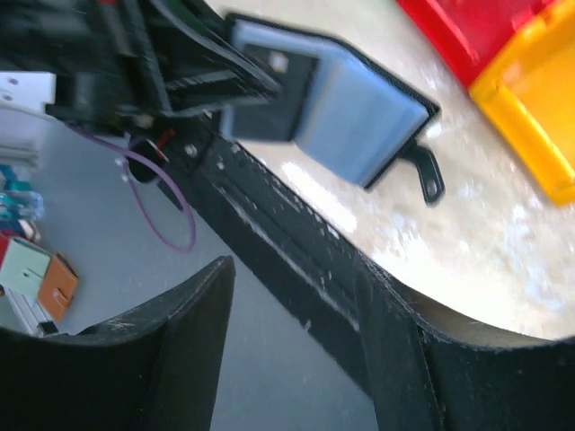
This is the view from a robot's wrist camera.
Depth estimate for point (275, 92), please. Tell me briefly. Somewhere near 0.249 meters.
Depth estimate for point (374, 311), please. Tell me briefly. Somewhere near 0.113 meters.
Depth estimate for point (225, 96), please. Tell me briefly. Somewhere near 0.246 meters.
